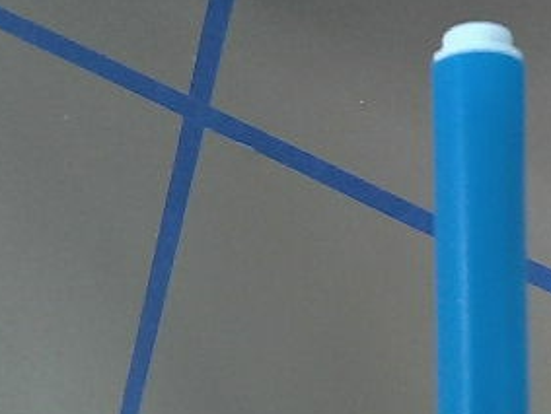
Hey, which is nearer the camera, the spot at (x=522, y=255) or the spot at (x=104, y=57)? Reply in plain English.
Between the spot at (x=522, y=255) and the spot at (x=104, y=57), the one more in the foreground is the spot at (x=522, y=255).
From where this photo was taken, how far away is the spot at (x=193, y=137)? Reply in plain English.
The spot at (x=193, y=137) has a depth from the camera of 39.0 centimetres.
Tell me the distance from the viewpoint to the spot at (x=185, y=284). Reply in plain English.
In this image, the depth of the spot at (x=185, y=284) is roughly 42.7 centimetres.
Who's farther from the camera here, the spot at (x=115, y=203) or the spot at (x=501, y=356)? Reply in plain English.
Given the spot at (x=115, y=203) and the spot at (x=501, y=356), the farther one from the lens is the spot at (x=115, y=203).
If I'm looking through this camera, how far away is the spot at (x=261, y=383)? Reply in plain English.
The spot at (x=261, y=383) appears at a camera distance of 43.4 centimetres.
